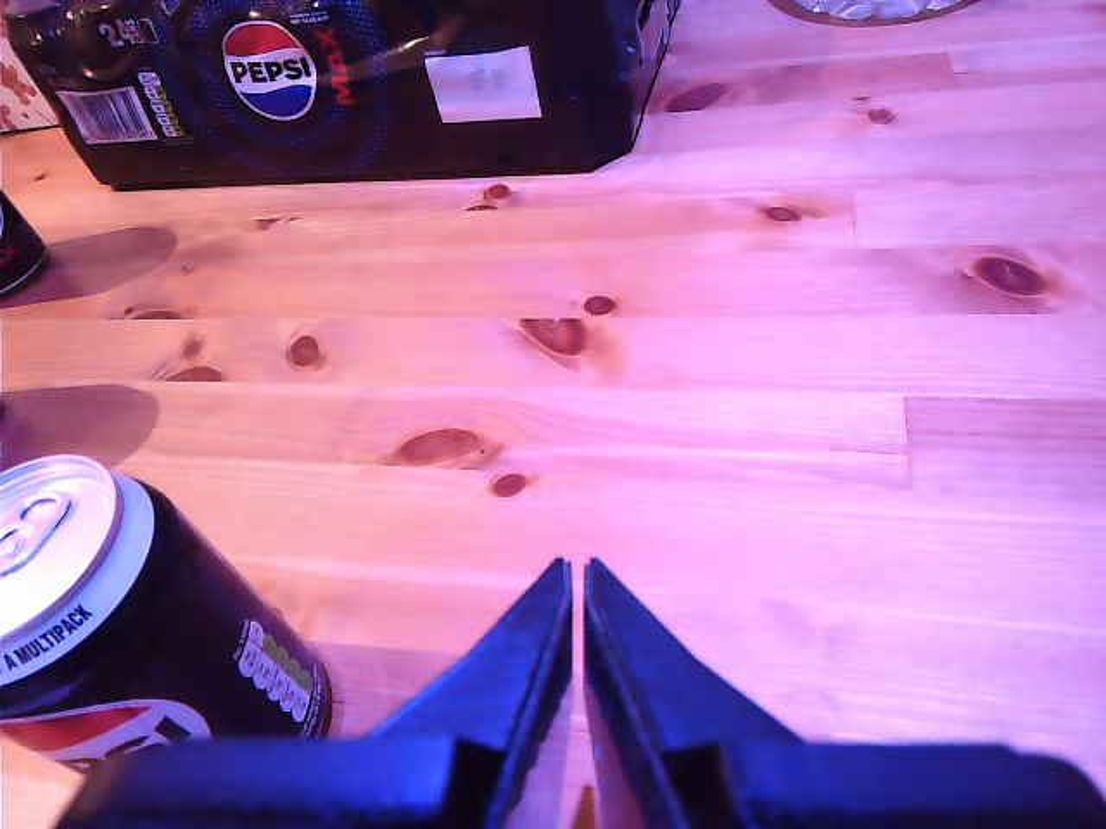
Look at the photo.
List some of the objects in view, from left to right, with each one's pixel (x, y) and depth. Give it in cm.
- black soda can: [23, 254], 49.0 cm
- black soda can: [123, 629], 17.7 cm
- black Pepsi multipack box: [146, 92], 49.0 cm

